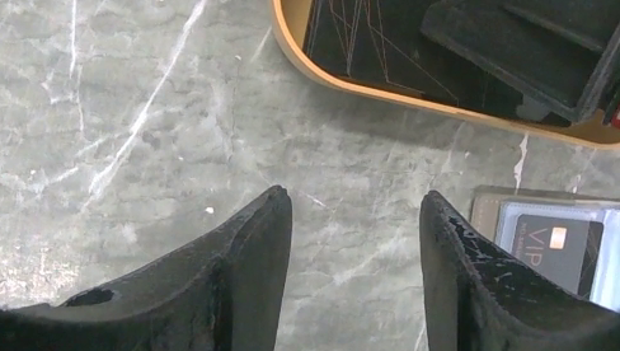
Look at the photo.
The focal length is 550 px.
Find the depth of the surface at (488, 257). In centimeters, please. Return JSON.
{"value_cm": 9.3}
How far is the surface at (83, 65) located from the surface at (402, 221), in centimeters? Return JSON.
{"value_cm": 15.7}
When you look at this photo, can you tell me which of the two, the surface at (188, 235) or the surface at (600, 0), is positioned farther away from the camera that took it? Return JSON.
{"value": "surface at (188, 235)"}
